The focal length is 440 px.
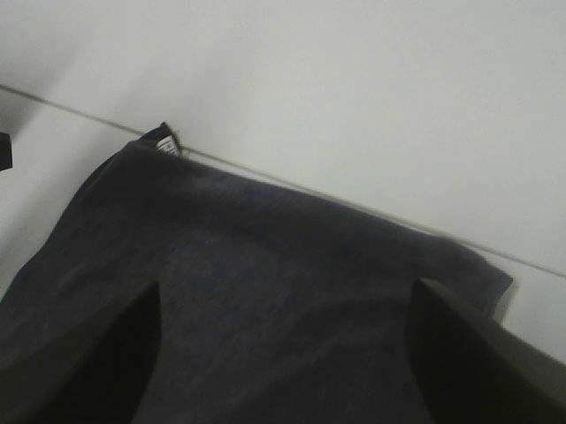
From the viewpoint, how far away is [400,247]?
0.27 metres

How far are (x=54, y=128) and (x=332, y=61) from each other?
0.25 metres

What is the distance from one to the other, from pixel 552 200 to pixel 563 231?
19mm

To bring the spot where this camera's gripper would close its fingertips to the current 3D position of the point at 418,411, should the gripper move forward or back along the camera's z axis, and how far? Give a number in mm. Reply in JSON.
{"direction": "forward", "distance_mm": 117}

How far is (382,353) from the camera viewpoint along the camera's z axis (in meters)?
0.25

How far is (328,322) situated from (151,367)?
0.17m

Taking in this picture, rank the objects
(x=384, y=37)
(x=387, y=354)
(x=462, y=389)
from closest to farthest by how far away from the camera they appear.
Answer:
(x=462, y=389) → (x=387, y=354) → (x=384, y=37)

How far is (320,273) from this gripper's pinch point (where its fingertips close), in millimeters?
164

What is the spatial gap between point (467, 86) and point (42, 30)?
0.41 m

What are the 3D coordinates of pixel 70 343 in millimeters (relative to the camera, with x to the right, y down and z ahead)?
(-40, 27, 84)

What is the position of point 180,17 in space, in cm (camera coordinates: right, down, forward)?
(-9.4, -16.4, 40.8)

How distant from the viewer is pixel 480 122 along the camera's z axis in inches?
11.46

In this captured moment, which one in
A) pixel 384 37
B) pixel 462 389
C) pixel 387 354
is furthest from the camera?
pixel 384 37

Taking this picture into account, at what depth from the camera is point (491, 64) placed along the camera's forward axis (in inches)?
12.06

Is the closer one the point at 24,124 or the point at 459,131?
the point at 459,131

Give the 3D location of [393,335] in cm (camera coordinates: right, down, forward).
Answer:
(6.4, 8.0, 25.8)

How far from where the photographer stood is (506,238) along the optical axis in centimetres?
25.9

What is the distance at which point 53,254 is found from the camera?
13.13 inches

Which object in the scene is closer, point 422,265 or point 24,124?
point 422,265

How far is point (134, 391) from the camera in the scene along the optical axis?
102mm

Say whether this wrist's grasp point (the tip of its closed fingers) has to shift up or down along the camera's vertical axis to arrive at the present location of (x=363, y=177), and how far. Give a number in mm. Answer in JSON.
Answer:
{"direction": "up", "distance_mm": 44}

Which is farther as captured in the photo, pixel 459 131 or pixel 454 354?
pixel 459 131

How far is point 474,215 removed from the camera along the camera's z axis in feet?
0.88

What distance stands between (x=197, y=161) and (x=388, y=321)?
180mm

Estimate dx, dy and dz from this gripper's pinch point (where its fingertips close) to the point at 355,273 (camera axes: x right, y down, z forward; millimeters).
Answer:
(45, 17, 155)

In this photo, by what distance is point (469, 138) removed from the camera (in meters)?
0.29

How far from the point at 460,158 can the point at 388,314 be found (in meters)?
0.11
